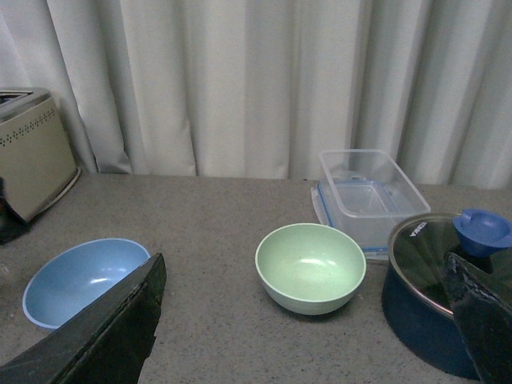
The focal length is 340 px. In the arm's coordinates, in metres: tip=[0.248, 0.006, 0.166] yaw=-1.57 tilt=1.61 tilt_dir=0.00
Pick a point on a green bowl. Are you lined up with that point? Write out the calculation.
Green bowl: pixel (312, 266)
Where the gripper would land if lowered vertically: below the image
Error right in the image ≈ 0.046 m
Error up in the image ≈ 0.287 m
Image right, in the arm's axes = (cos(yaw), sin(yaw)) = (cos(-1.57), sin(-1.57)) = (0.001, -1.000)
Image up, in the arm's axes = (-sin(yaw), cos(yaw)) = (1.000, 0.001)
Move = error right × image right + error up × image up = 0.046 × (0.001, -1.000) + 0.287 × (1.000, 0.001) = (0.287, -0.046) m
Goal = tip + move = (0.248, 0.006) + (0.287, -0.046) = (0.535, -0.040) m
Length of the move = √(0.287² + (-0.046)²) = 0.291 m
Lined up (within 0.02 m)? 0.291 ≥ 0.02, so no
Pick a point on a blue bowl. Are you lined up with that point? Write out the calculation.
Blue bowl: pixel (72, 280)
Where the gripper would land if lowered vertically: below the image
Error right in the image ≈ -0.270 m
Error up in the image ≈ 0.246 m
Image right, in the arm's axes = (cos(yaw), sin(yaw)) = (cos(-1.57), sin(-1.57)) = (0.001, -1.000)
Image up, in the arm's axes = (-sin(yaw), cos(yaw)) = (1.000, 0.001)
Move = error right × image right + error up × image up = -0.270 × (0.001, -1.000) + 0.246 × (1.000, 0.001) = (0.246, 0.270) m
Goal = tip + move = (0.248, 0.006) + (0.246, 0.270) = (0.494, 0.276) m
Length of the move = √(0.246² + 0.270²) = 0.365 m
Lined up (within 0.02 m)? 0.365 ≥ 0.02, so no
